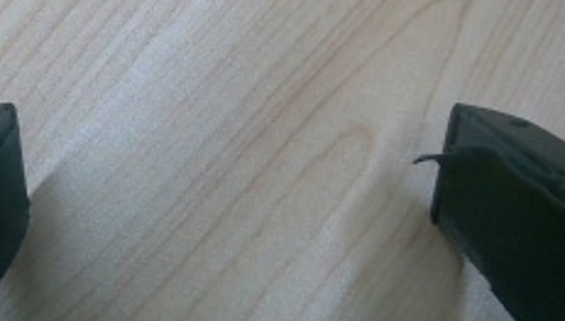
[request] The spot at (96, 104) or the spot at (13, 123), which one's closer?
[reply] spot at (13, 123)
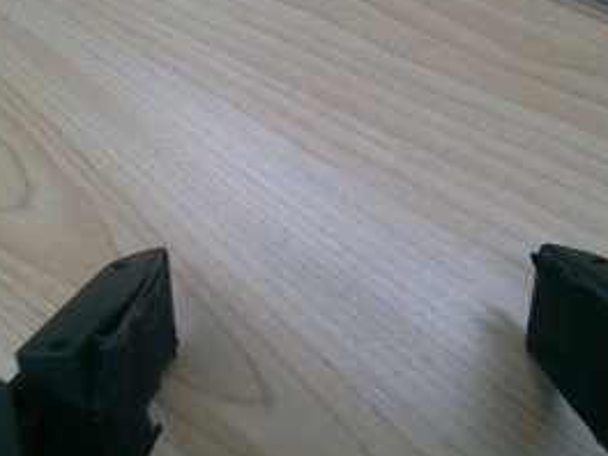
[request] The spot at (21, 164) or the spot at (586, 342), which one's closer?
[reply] spot at (586, 342)
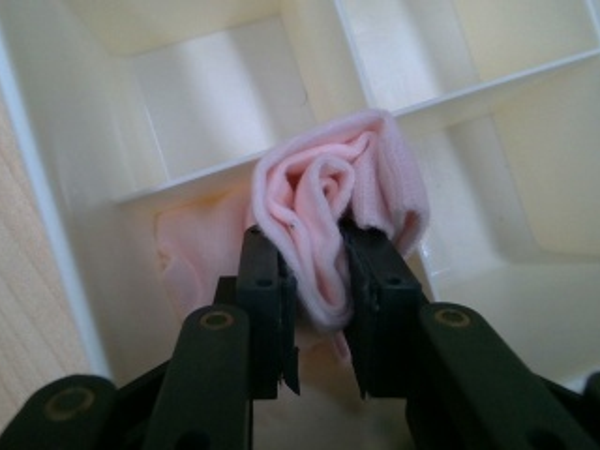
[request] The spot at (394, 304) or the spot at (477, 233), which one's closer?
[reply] spot at (394, 304)
